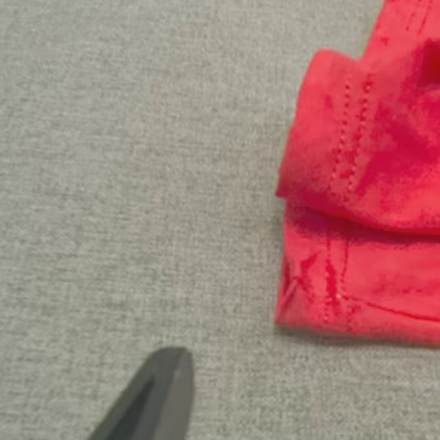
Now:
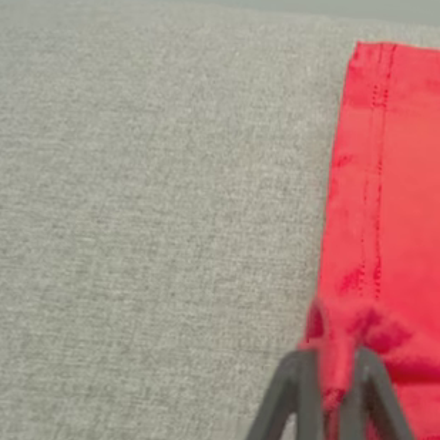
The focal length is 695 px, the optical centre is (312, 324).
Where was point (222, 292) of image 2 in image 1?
[29, 146]
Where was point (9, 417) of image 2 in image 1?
out of view
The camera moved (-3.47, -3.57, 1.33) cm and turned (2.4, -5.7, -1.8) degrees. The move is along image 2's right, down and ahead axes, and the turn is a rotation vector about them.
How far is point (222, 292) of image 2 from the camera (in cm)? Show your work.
Match in image 1: (29, 146)
Lens distortion: small
With the camera's turn undone = (29, 146) rotated by (-2.4, 5.7, 1.8) degrees = (114, 175)
Shift in y = 175 - 292 = -117 px
Pixels from centre = 175 - 324 = -149 px
Depth = (focal length * move down - pixels from centre * move ahead) / shift = (695 * (-3.57) - (-149) * 1.33) / (-117) = (-2481.15 - (-198.17)) / (-117) = -2282.98 / (-117) = 19.5 cm
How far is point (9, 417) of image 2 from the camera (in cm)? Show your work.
Match in image 1: out of view, so can't triangulate
Depth: about 16.2 cm
